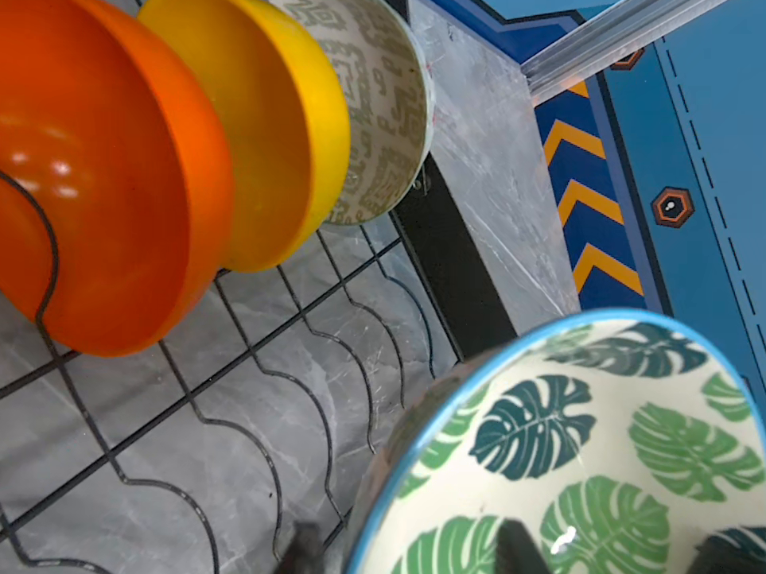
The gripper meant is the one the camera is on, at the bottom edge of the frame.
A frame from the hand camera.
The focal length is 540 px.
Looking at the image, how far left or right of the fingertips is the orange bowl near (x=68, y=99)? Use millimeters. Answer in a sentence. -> Relative to the jaws, the side-to-side position of the orange bowl near (x=68, y=99) is 117 mm left.
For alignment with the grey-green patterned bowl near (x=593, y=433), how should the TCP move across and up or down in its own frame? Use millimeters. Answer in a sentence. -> To line the gripper up with the grey-green patterned bowl near (x=593, y=433) in its own frame, it should move 52 mm right and 28 mm down.
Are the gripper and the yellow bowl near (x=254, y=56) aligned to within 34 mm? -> No
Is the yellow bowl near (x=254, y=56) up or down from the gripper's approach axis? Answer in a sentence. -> To aim directly at the yellow bowl near (x=254, y=56), the end effector must shift, in its own frame, up.
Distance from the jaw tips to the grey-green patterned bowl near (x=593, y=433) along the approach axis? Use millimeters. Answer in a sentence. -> In the pointing direction, the distance still to close between the jaws and the grey-green patterned bowl near (x=593, y=433) is 55 mm.
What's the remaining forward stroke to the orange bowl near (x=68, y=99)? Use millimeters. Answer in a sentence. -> The gripper's remaining advance to be level with the orange bowl near (x=68, y=99) is 121 mm.
